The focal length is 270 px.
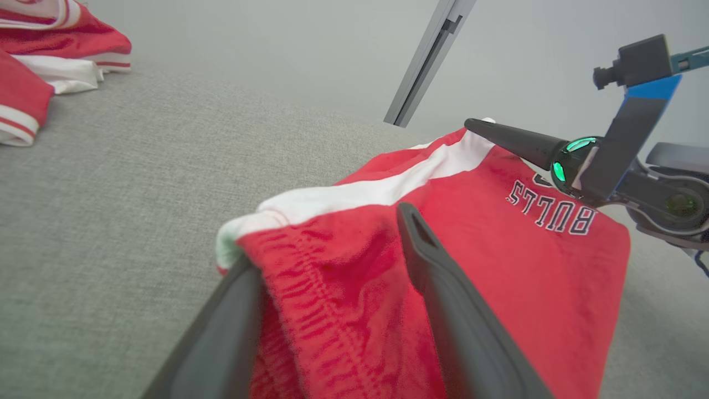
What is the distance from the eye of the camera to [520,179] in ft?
0.73

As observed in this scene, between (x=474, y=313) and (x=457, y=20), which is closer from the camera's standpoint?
(x=474, y=313)

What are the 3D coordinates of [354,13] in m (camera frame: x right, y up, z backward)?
(0.002, 0.339, -0.508)

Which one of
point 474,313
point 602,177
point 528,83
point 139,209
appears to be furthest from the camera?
point 528,83

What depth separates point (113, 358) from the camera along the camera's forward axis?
0.300 feet

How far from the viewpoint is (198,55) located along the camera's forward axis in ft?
1.74

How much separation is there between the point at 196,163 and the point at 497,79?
663mm

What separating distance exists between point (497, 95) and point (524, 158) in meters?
0.51

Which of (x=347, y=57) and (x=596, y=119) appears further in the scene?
(x=596, y=119)

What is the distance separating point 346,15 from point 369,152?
39.0 cm

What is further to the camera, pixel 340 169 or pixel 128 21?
pixel 128 21

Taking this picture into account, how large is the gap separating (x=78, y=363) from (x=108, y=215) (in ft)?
0.22

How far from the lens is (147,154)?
0.16 m

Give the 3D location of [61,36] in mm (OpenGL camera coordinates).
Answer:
(-213, 113, -183)

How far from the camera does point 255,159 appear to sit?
0.632 ft

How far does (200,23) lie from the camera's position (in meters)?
0.50

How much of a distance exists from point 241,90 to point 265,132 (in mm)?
86

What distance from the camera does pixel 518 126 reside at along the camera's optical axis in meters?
0.70

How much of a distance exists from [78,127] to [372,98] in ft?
1.76

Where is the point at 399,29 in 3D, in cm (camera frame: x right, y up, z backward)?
(9.0, 32.2, -53.2)

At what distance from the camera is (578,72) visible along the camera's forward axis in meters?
0.61

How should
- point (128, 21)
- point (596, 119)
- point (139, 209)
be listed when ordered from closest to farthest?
point (139, 209) → point (128, 21) → point (596, 119)

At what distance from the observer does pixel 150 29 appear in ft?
1.62
